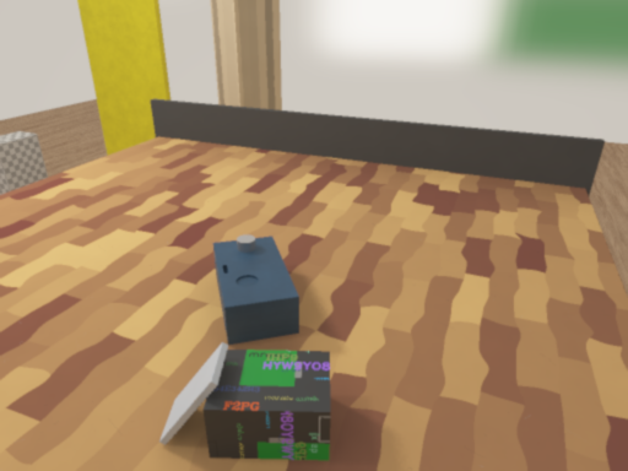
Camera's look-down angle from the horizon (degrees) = 26
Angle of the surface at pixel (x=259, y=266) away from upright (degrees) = 90
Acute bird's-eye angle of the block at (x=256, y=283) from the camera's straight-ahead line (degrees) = 16
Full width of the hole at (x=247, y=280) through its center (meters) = 0.03
